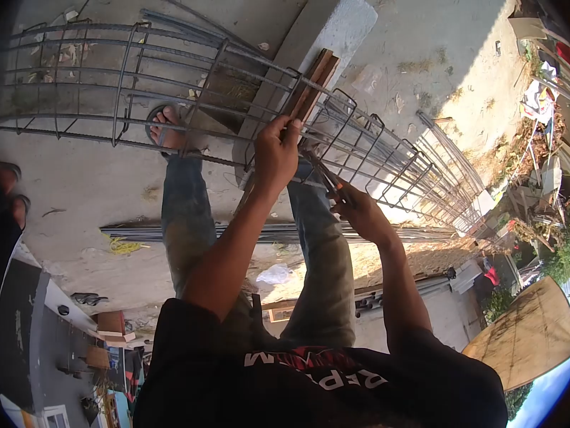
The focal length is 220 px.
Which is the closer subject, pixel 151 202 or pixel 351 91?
pixel 351 91

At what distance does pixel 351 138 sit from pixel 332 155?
123 millimetres

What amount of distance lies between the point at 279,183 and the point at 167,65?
48.6 cm

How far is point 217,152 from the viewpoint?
0.754 m

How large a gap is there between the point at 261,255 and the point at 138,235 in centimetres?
79.9

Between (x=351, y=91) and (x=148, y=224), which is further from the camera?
(x=148, y=224)

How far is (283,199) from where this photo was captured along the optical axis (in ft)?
3.537

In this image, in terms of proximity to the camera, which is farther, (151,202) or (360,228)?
(151,202)

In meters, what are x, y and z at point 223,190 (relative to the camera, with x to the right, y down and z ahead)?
(-0.269, -0.103, 0.930)

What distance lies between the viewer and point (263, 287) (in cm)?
189.9

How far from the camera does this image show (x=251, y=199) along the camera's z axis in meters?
0.337

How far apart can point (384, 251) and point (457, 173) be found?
60.85 inches

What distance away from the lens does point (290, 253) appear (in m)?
1.551

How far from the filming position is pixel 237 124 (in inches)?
25.97

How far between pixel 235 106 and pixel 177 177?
0.304m

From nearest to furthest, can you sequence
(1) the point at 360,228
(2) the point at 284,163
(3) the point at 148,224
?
(2) the point at 284,163 < (1) the point at 360,228 < (3) the point at 148,224

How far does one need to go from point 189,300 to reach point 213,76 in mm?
583

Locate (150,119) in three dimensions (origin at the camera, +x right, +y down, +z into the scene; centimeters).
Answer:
(-40.1, -28.4, 52.2)

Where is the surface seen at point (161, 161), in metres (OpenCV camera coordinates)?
(-0.433, -0.184, 0.673)

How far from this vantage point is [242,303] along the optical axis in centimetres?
42.5

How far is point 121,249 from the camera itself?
2.947 feet

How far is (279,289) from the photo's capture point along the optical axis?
2.049m

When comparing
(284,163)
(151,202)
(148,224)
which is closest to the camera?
(284,163)
